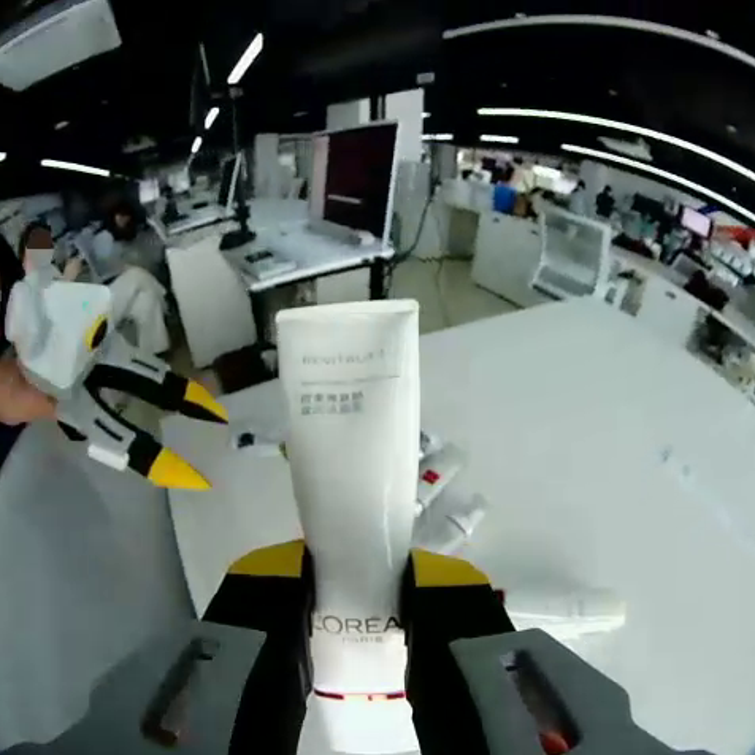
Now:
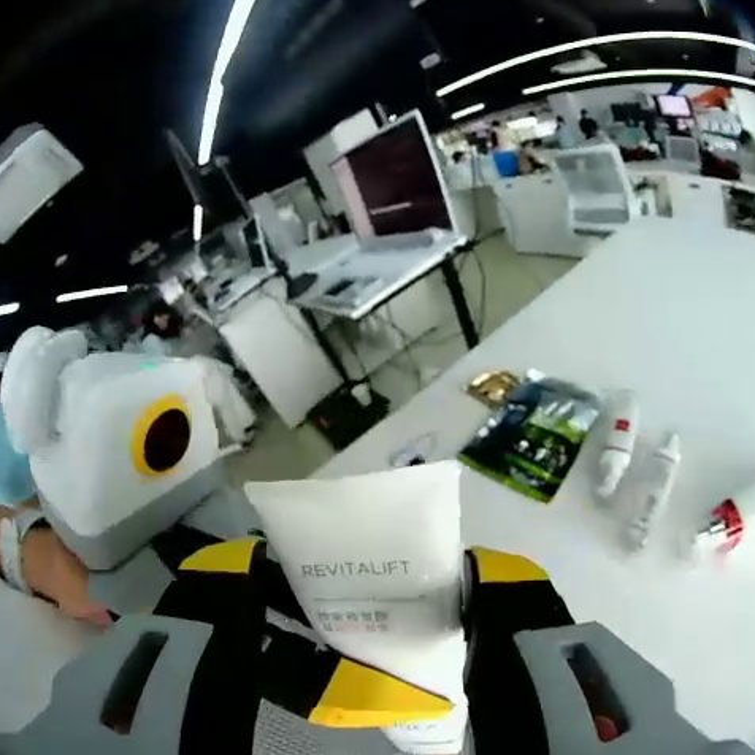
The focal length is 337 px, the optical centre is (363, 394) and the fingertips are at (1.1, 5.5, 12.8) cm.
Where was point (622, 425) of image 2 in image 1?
[430, 477]
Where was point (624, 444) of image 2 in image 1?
[421, 495]
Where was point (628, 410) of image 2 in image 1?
[445, 465]
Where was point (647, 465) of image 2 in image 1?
[432, 522]
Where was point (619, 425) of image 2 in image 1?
[427, 476]
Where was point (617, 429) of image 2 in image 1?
[423, 478]
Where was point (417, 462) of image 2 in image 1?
[249, 440]
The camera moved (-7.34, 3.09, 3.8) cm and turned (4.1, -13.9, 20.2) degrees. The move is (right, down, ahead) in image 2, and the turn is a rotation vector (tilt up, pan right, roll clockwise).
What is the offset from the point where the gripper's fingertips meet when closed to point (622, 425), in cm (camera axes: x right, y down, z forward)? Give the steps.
Same point in image 1: (430, 477)
Lens distortion: too large to triangulate
Depth ≈ 23.4 cm
Right of the camera ≈ 23.1 cm
Down from the camera ≈ 2.8 cm
From the fingertips = (right, down, depth) - fingertips = (23.1, 2.8, 23.4) - (1.1, 5.5, 12.8) = (22.0, -2.7, 10.6) cm
Between the fingers? no
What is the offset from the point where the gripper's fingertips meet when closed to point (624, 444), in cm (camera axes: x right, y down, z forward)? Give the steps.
Same point in image 1: (421, 495)
Lens distortion: too large to triangulate
Depth ≈ 22.1 cm
Right of the camera ≈ 22.2 cm
Down from the camera ≈ 4.3 cm
From the fingertips = (right, down, depth) - fingertips = (22.2, 4.3, 22.1) - (1.1, 5.5, 12.8) = (21.1, -1.2, 9.3) cm
Between the fingers? no
